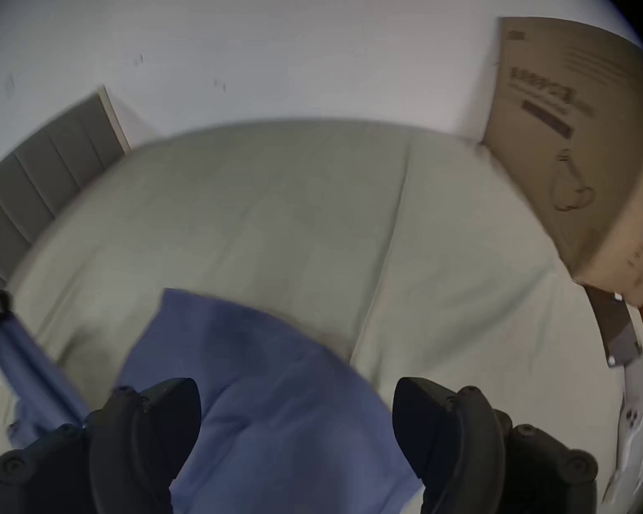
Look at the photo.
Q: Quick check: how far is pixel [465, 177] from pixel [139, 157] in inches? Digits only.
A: 34.5
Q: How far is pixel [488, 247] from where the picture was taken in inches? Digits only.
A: 11.6
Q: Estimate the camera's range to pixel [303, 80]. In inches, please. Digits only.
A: 24.8
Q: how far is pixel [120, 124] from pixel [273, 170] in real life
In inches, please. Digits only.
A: 40.7
